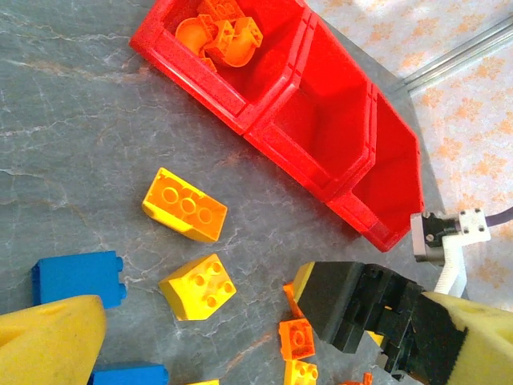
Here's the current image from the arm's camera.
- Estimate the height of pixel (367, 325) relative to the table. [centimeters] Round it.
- 10cm
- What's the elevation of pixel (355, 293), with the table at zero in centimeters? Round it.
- 10cm
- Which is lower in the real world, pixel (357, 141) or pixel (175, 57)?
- pixel (175, 57)
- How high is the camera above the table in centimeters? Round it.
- 22cm
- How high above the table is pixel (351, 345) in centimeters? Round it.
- 9cm
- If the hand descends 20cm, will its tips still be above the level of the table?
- no
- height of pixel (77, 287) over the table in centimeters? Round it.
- 3cm
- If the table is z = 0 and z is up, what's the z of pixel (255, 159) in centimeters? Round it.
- 0cm
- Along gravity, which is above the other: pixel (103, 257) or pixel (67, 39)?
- pixel (103, 257)
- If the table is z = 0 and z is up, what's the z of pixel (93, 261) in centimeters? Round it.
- 3cm
